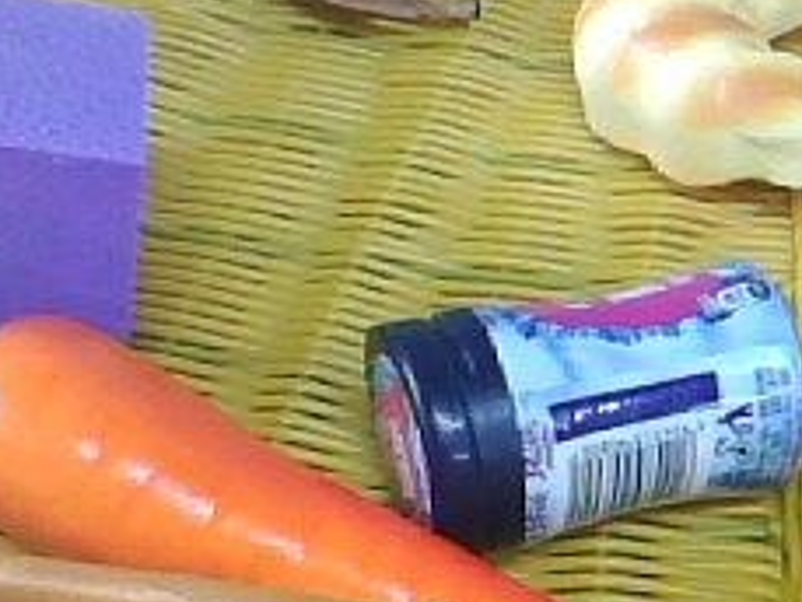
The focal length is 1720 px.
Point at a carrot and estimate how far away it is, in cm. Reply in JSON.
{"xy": [75, 449], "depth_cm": 30.8}
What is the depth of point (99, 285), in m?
0.350
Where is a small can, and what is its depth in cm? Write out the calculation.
Pixel: (537, 421)
Endpoints: (388, 448), (798, 357)
Size in the image = sqrt((798 - 388)^2 + (448 - 357)^2) = 420 px
Real size ≈ 8.2 cm
Distance from the camera = focal length * real size / size in the image = 1720 * 8.2 / 420 = 33.6 cm
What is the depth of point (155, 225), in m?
0.417
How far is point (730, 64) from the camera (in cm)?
42.4
